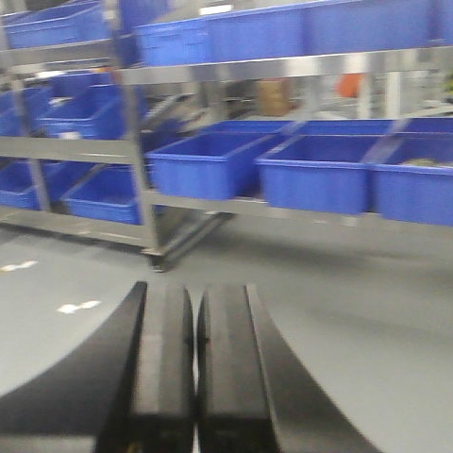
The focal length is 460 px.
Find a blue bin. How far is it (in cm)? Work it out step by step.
Position in the image: (315, 172)
Edge pixels: (260, 175), (368, 175)
Apparent size = 368 − 260 = 108 px
Physical size ≈ 34.0 cm
Depth = focal length × physical size ÷ apparent size = 460 × 34.0 ÷ 108 = 144.8 cm
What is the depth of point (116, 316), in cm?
10.0
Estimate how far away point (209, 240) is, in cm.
233.3
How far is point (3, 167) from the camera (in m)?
2.794
